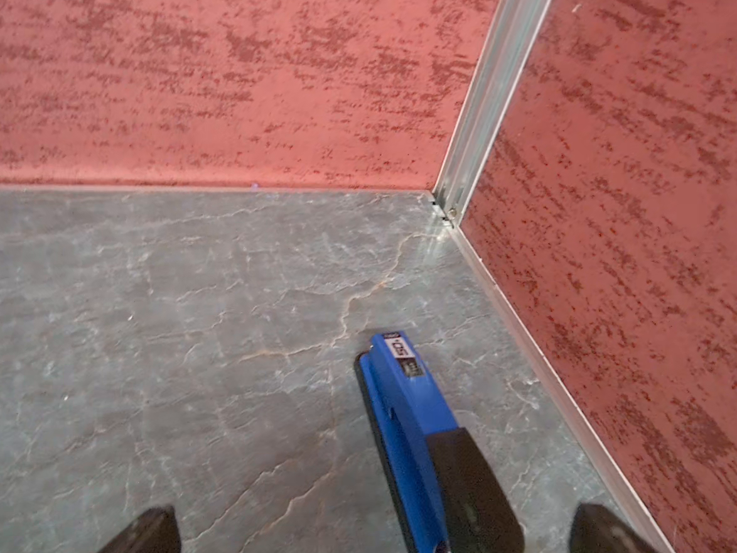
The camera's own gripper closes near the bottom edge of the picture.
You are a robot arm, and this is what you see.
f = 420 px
* **gripper advance to level with the blue stapler near <439, 477> (cm):** 8.6
* **the blue stapler near <439, 477> lateral offset from jaws (cm):** right 3.3
